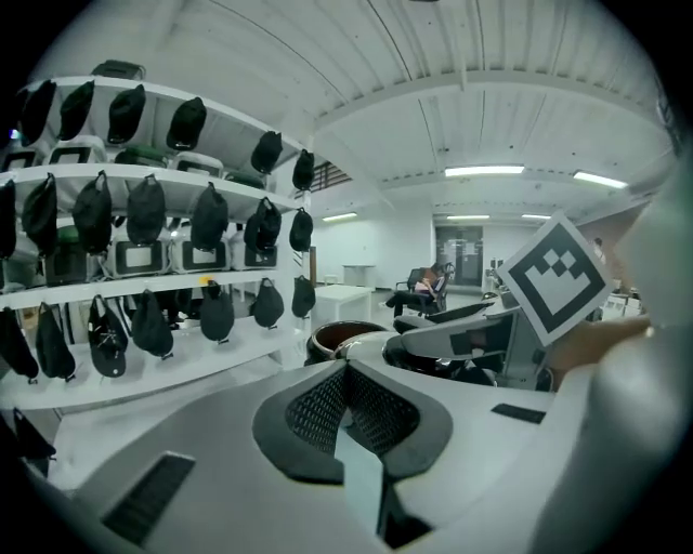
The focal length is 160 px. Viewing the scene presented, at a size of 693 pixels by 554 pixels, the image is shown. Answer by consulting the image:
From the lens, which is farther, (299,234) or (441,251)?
(441,251)

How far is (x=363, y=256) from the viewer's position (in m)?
4.841

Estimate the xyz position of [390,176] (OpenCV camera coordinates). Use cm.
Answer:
(96.2, -222.1, 312.2)

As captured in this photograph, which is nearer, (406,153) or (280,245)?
(280,245)

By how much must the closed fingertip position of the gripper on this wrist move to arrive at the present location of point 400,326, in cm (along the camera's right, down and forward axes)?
(6.2, 0.6, 8.9)

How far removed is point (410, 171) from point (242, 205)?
327.8 centimetres

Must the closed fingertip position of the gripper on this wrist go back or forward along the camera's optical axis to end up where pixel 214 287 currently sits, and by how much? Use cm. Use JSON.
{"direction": "forward", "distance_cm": 48.1}

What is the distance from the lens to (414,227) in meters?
4.209

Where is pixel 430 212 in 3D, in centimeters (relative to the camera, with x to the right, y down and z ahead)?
(232.5, -185.0, 402.0)

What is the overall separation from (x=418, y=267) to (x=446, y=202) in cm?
215.9

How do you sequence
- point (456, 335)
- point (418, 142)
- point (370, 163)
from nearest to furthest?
point (456, 335)
point (418, 142)
point (370, 163)

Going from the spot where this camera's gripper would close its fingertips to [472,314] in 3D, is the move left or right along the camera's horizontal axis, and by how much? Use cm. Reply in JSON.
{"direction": "right", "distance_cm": 14.9}

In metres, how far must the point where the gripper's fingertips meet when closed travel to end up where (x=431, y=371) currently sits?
0.103

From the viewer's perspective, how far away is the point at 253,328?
1.048m

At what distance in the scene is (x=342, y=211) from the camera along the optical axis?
4973 millimetres

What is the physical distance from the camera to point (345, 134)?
1.926 metres

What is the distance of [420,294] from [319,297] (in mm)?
1646

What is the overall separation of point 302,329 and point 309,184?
0.984m

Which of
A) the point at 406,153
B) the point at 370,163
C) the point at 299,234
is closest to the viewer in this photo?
the point at 299,234

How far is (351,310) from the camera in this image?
3087 millimetres

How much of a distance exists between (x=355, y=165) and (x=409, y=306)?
2.661 m

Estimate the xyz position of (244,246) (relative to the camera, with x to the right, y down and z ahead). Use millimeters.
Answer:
(-605, -202, 878)

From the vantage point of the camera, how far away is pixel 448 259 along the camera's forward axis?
4675 millimetres

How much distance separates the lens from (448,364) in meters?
0.145

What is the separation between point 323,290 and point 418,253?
3.328 metres

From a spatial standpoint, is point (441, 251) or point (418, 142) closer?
point (418, 142)

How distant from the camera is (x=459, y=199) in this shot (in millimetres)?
3696
